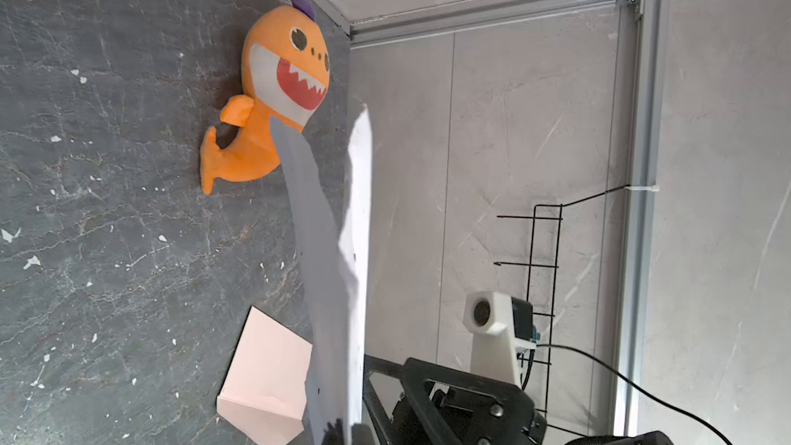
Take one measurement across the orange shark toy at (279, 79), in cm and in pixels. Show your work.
Physical size ≈ 21.9 cm
Opposite edges: (236, 181), (311, 5)
Size in the image = √((311 - 236)² + (181 - 5)²) = 191 px
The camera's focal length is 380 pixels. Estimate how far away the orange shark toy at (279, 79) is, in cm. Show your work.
Depth = focal length × physical size / size in the image = 380 × 21.9 / 191 = 43.6 cm
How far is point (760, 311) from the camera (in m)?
0.526
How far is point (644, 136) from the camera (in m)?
0.562
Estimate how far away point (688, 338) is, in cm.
56.3
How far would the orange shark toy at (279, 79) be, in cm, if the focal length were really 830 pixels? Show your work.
Depth = focal length × physical size / size in the image = 830 × 21.9 / 191 = 95.2 cm
